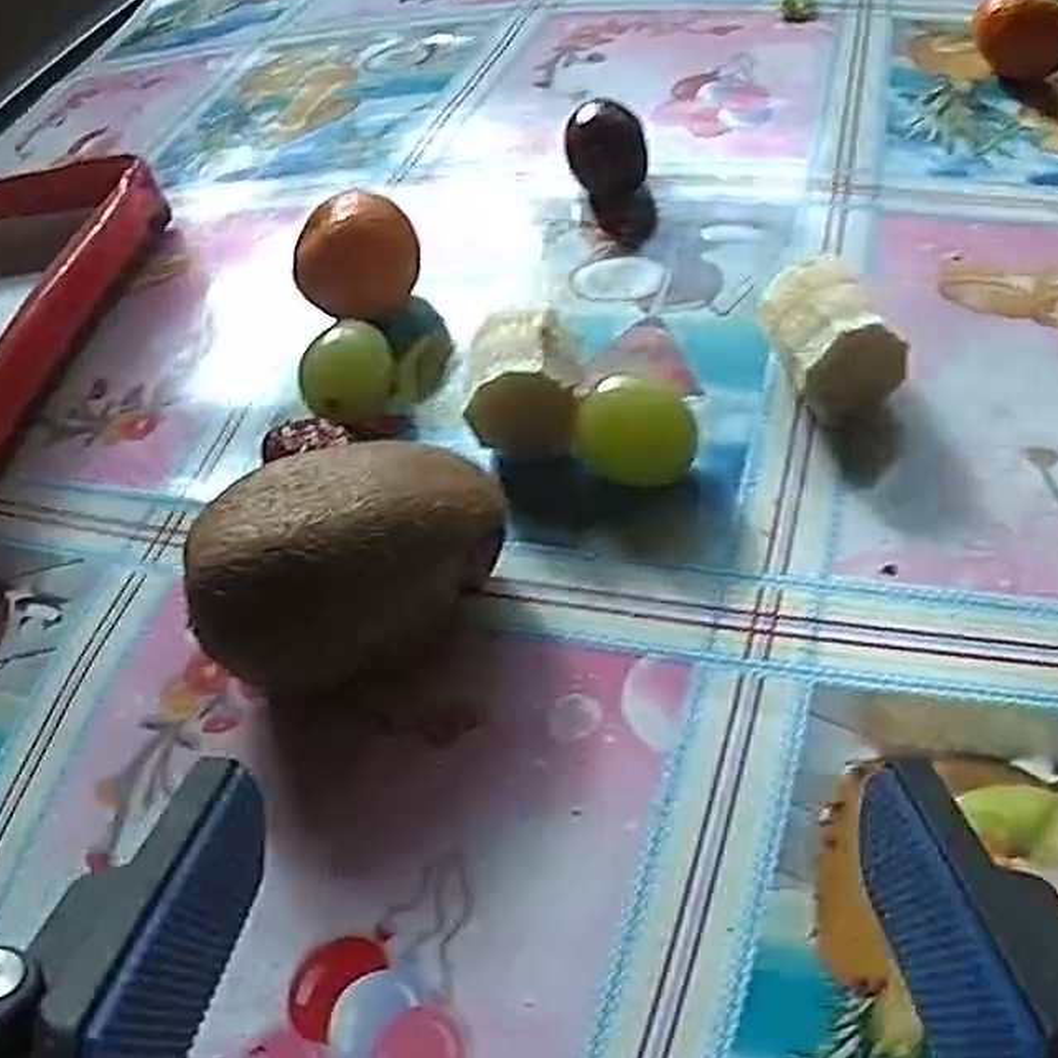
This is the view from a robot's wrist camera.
### Compare the kiwi and the banana chunk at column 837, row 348. Which is longer in real life?
the kiwi

### Which way, left or right, should the kiwi be dragged across the image to reach the banana chunk?
right

### Is the kiwi located up or down from the banana chunk, as seen in the picture?
down

